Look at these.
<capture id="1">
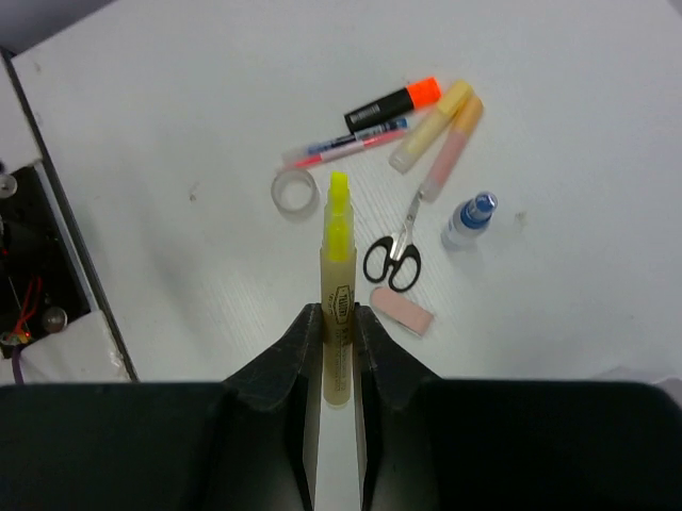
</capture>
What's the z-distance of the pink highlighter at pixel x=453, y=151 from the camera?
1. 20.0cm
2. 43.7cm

2

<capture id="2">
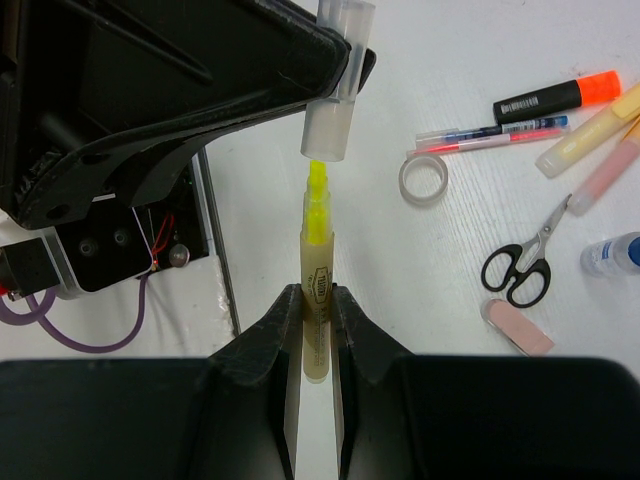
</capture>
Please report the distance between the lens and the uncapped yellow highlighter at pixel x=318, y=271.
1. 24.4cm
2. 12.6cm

2

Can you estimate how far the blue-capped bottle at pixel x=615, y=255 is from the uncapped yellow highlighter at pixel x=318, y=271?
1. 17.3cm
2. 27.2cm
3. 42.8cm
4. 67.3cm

2

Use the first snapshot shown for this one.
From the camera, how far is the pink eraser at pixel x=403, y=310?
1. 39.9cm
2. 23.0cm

1

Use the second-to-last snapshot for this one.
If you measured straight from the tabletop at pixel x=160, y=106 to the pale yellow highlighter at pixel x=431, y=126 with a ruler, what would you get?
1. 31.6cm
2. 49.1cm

1

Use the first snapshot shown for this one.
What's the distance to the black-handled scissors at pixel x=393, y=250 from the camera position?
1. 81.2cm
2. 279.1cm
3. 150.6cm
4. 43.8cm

4

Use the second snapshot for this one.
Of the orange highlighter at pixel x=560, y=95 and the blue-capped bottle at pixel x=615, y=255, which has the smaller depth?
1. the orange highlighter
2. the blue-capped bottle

2

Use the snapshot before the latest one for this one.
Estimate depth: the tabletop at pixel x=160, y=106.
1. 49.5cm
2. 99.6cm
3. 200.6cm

1

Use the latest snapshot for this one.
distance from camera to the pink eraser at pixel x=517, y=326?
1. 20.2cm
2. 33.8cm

2

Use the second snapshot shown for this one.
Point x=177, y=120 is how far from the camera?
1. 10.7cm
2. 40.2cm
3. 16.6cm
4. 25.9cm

1

